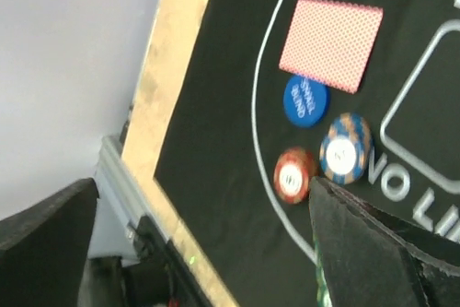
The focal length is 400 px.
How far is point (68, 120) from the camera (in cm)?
68.6
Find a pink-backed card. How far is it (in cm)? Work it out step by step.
Position in the image: (334, 26)
Edges: (317, 81), (342, 2)
Span in the image = √((342 - 317)² + (81 - 2)²) = 83 px
True span ≈ 6.6 cm
Distance = focal length × true span / span in the image = 400 × 6.6 / 83 = 31.8 cm
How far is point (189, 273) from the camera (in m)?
0.525
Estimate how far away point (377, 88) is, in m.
0.304
